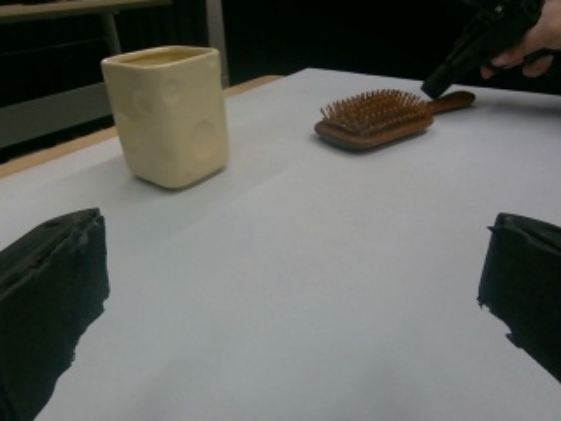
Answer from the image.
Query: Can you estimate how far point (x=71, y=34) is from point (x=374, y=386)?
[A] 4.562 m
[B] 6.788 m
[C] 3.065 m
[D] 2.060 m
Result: D
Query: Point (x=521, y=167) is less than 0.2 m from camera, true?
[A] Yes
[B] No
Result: B
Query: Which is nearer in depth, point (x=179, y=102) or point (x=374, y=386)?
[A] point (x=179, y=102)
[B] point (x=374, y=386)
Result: B
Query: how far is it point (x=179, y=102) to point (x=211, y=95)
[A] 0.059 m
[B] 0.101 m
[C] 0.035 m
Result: C
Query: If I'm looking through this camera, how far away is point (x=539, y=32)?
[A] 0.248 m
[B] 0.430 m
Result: B
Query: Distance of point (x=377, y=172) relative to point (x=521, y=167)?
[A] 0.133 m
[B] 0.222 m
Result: A
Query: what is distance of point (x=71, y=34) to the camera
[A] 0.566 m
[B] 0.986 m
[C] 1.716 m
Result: C
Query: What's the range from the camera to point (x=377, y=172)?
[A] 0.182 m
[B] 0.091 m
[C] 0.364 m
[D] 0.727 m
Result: C
